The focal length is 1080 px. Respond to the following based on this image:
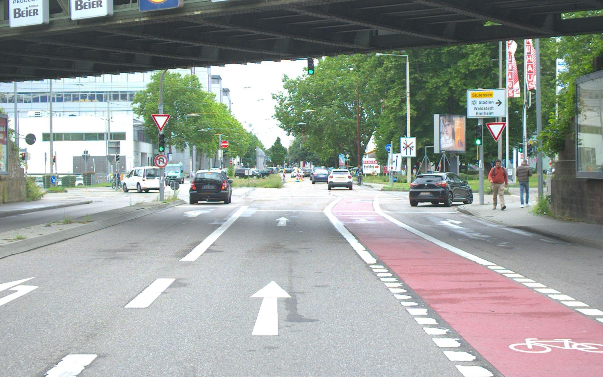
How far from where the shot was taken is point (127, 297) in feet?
41.9

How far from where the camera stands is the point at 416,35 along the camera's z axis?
28.5 m

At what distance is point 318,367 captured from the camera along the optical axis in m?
8.47

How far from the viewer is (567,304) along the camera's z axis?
41.4 feet

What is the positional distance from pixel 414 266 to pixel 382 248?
4195 millimetres

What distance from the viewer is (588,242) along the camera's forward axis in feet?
77.7

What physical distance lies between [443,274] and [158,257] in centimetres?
519

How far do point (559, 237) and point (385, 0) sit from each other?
7956mm

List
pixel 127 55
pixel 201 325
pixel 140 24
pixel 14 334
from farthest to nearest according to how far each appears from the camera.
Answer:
pixel 127 55 > pixel 140 24 > pixel 201 325 > pixel 14 334

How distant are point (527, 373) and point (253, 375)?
2119 millimetres

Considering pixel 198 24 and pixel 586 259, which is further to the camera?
pixel 198 24

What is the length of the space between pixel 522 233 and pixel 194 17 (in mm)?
10211

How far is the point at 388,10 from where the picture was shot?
1056 inches

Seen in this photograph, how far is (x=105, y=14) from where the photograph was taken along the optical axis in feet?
84.8

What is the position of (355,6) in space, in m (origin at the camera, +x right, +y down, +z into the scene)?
(1.33, -4.24, 25.81)

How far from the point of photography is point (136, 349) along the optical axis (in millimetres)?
9227

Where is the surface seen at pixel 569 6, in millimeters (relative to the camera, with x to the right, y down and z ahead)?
(6522, -4280, 26027)

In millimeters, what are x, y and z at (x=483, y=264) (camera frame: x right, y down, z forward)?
(3103, 1336, 18164)

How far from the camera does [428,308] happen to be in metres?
12.3

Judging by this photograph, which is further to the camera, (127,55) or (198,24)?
(127,55)

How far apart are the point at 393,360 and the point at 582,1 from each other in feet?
57.8

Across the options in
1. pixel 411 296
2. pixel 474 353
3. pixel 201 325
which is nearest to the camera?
pixel 474 353

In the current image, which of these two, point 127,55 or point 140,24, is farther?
point 127,55
